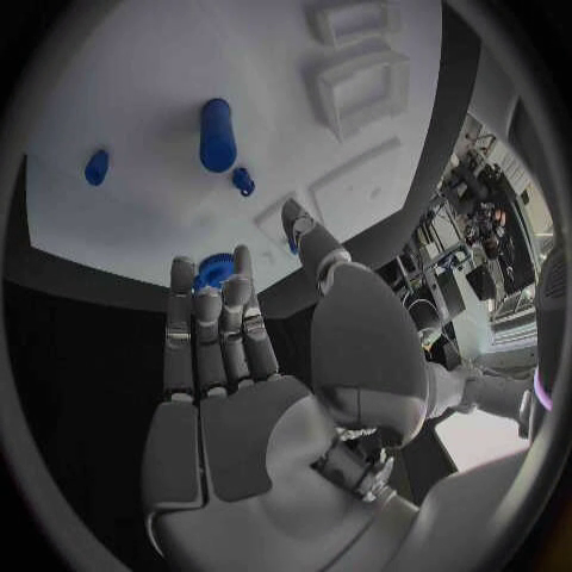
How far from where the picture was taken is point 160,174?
0.272 feet

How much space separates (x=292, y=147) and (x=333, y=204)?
8.8cm

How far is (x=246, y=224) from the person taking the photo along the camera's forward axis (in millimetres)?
172

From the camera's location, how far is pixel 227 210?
14.4cm

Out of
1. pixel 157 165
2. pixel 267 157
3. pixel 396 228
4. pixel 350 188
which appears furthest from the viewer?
pixel 396 228

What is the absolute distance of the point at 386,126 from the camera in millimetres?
102

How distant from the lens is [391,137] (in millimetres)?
112

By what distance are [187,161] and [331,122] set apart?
0.338 feet

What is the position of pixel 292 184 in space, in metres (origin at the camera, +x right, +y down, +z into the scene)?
(0.011, -0.079, 0.144)

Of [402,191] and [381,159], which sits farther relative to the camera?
[402,191]

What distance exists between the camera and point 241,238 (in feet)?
0.619

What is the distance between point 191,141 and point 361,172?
15.6 cm

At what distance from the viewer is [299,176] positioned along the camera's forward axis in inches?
5.45

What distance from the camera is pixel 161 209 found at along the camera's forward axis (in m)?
0.107

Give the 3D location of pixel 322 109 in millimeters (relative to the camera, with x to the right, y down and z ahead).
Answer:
(29, -102, 86)

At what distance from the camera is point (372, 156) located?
0.125m

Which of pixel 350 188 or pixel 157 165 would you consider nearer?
pixel 157 165

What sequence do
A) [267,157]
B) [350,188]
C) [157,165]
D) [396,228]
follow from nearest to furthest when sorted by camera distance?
[157,165] → [267,157] → [350,188] → [396,228]

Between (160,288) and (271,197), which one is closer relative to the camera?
(271,197)

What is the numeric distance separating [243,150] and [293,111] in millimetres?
42

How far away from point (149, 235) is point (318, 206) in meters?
0.184

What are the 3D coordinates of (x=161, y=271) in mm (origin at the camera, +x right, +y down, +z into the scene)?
(-158, -16, 177)

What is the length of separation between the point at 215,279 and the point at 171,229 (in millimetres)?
85
